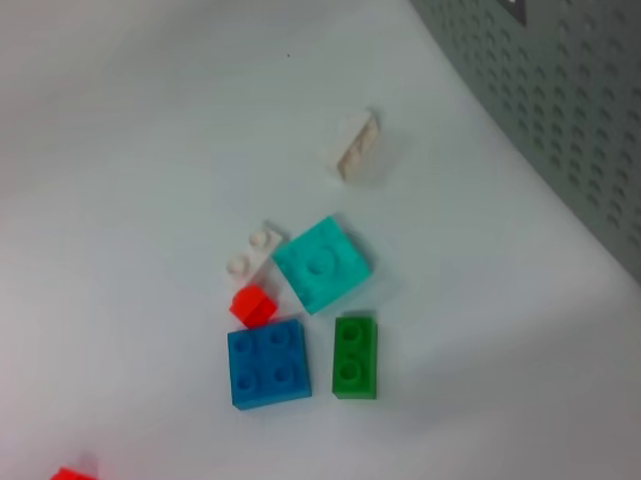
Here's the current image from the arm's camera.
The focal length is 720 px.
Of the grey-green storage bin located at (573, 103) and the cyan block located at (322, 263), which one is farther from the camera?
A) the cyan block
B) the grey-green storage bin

A) the cyan block

